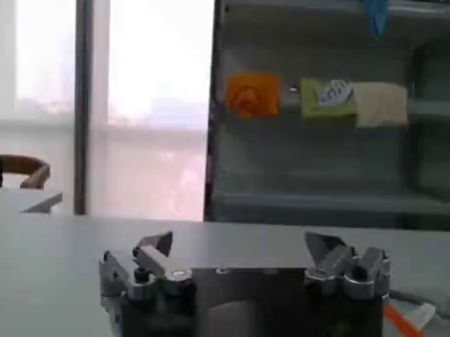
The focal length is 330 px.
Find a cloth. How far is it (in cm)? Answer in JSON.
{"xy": [380, 98], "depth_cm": 116.4}
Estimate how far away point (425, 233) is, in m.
0.65
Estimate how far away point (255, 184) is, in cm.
134.0
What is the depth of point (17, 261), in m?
0.43
